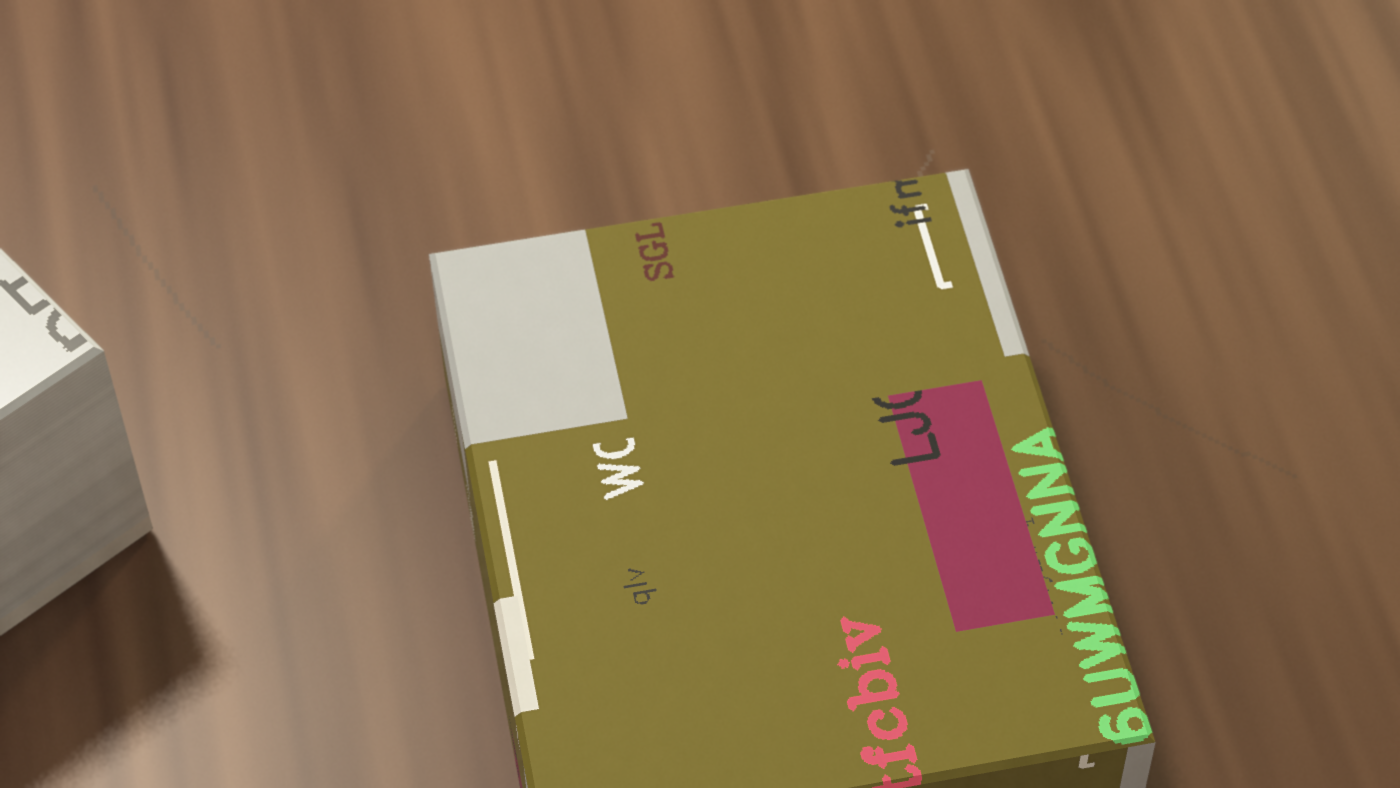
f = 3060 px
The surface at (827,256) — depth, in centimetres? Answer in a sentence.
=> It's about 39.2 centimetres away.
Guess how far the surface at (138,691) is from the lens. [centimetres] Tell me briefly.
=> Approximately 38.8 centimetres.
what is distance of the surface at (1228,321) to the camera
[centimetres] Answer in a sentence.
=> The camera is 42.1 centimetres from the surface at (1228,321).
Compute the depth of the surface at (76,190) in camera coordinates. [centimetres] Tell me briefly.
=> 43.7 centimetres.
What is the direct line distance between the surface at (0,315) and the surface at (717,266), in centimetres? Tell me briefly.
=> Around 9.0 centimetres, point to point.
How far into the scene is the surface at (0,315), counting from the camera, in centimetres? Tell me briefly.
=> Somewhere near 37.3 centimetres.
Compute the depth of the surface at (717,266) in camera coordinates. [centimetres] Answer in a sentence.
=> The camera is 39.1 centimetres from the surface at (717,266).
Would the surface at (1009,329) be more than 50 centimetres from the camera in this shot? Return a boolean.
=> false
